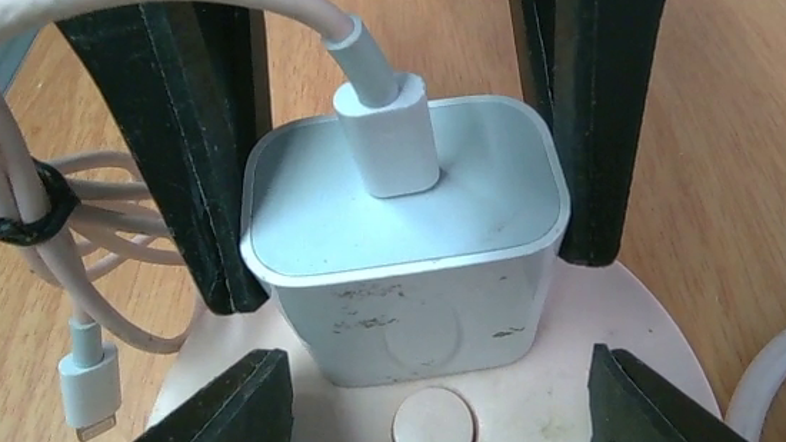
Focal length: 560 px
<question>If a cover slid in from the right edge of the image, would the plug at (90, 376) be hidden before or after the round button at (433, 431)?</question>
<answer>after</answer>
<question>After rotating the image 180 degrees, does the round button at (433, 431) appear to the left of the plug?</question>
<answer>yes</answer>
